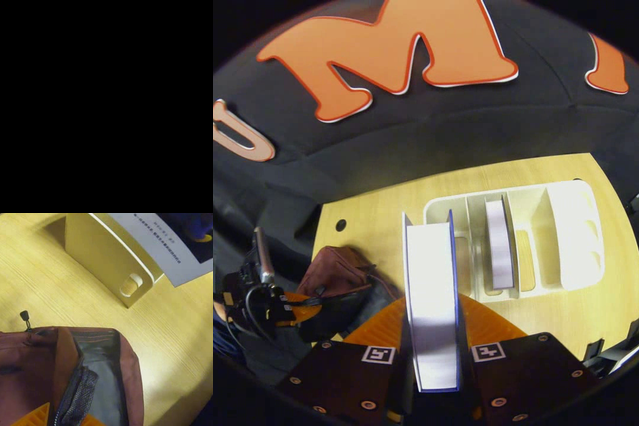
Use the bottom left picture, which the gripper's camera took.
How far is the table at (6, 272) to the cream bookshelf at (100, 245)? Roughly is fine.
Straight line: 22 cm.
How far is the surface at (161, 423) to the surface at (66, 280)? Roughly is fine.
Straight line: 44 cm.
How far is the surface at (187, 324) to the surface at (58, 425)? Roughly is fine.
Straight line: 46 cm.
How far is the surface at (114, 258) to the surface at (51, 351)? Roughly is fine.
Straight line: 22 cm.
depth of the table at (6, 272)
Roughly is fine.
I'd estimate 39 cm.
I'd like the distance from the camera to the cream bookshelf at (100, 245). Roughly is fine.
35 cm or so.
